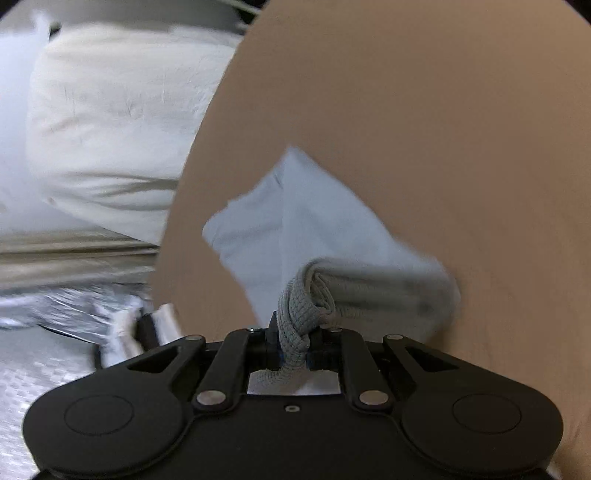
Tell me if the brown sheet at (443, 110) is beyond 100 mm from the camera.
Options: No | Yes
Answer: Yes
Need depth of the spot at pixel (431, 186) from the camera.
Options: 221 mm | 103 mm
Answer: 221 mm
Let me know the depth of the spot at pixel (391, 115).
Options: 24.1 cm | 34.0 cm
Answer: 24.1 cm
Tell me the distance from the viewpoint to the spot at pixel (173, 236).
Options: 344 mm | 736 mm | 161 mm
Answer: 736 mm
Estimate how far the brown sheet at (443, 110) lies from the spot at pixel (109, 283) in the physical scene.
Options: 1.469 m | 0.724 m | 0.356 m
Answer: 1.469 m
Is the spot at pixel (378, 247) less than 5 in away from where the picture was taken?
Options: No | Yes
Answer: No
